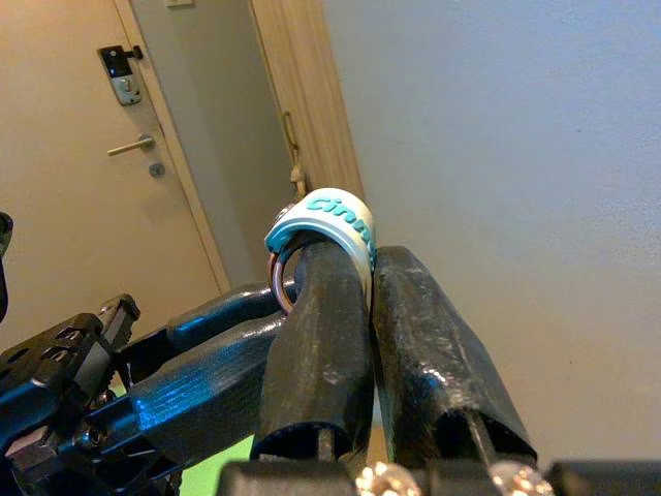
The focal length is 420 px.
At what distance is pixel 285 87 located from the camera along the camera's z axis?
0.970 metres

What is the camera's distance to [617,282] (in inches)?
14.00

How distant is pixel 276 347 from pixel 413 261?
0.035 metres

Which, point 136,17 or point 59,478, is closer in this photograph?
point 59,478

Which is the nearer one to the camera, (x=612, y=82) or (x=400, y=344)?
(x=400, y=344)

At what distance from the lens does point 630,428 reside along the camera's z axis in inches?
15.20

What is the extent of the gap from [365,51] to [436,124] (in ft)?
0.480

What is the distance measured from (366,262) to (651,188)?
32.7cm

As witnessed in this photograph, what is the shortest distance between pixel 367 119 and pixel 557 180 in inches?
11.09

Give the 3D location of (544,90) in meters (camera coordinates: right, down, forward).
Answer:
(0.182, -0.130, 0.354)

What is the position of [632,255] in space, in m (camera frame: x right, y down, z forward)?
(0.246, 0.010, 0.338)

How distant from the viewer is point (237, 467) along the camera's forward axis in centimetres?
5.2

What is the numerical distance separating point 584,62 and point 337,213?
32.8 cm

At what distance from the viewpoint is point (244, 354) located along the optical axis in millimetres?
103

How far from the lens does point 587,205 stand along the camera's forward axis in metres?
0.356

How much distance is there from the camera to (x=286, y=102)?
987 mm

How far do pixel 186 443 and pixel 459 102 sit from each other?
0.418 meters

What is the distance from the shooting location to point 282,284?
0.304 feet

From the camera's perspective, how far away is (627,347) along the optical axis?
0.365m

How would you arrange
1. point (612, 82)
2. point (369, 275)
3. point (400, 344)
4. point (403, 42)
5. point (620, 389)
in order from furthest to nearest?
point (403, 42)
point (620, 389)
point (612, 82)
point (369, 275)
point (400, 344)

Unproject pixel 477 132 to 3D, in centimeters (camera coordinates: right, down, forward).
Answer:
(15.1, -11.3, 42.7)

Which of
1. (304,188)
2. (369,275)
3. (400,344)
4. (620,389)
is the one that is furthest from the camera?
(304,188)

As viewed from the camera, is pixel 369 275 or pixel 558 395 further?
pixel 558 395
